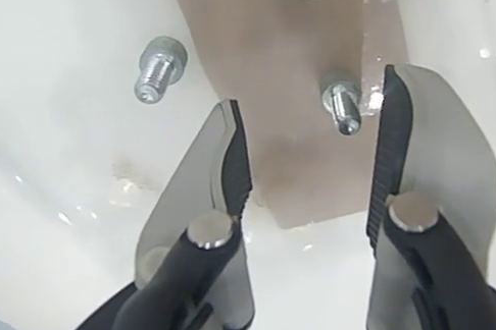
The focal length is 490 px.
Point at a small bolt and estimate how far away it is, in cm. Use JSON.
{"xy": [163, 61], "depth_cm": 14.2}
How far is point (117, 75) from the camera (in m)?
0.149
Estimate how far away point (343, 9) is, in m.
0.141
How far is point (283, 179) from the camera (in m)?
0.177
